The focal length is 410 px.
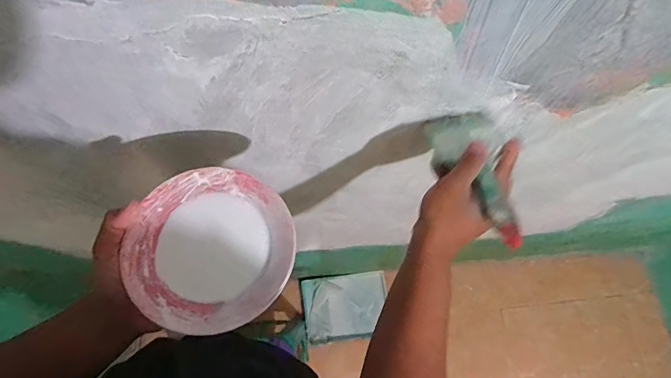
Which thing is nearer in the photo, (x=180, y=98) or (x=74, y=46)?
(x=74, y=46)

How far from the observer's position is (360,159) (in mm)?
559

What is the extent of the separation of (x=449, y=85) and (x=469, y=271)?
165.7 centimetres

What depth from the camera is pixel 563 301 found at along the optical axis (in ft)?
6.159

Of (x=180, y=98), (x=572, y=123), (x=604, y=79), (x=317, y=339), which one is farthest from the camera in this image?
(x=317, y=339)

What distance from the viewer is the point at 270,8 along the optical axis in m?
0.287

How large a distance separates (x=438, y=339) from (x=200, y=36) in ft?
1.107

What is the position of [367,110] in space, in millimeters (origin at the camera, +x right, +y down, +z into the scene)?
(34, -84, 431)

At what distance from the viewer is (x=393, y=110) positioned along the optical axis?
1.437 ft

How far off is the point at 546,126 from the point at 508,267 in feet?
5.003

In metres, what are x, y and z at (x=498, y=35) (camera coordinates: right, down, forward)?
(0.137, -0.129, 0.341)

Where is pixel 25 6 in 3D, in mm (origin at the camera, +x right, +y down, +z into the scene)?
(-203, -120, 266)

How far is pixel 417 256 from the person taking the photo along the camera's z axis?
405 millimetres

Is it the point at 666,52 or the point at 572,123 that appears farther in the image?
the point at 572,123

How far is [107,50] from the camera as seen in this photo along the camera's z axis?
308mm

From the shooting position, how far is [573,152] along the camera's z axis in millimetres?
625

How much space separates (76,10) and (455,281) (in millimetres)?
1885

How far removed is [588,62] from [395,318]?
313 mm

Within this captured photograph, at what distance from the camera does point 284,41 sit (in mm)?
320

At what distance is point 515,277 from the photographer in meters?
1.877

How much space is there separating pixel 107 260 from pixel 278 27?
0.811 ft

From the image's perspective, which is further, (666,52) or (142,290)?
(666,52)

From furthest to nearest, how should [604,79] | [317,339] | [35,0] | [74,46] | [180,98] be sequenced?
[317,339], [604,79], [180,98], [74,46], [35,0]
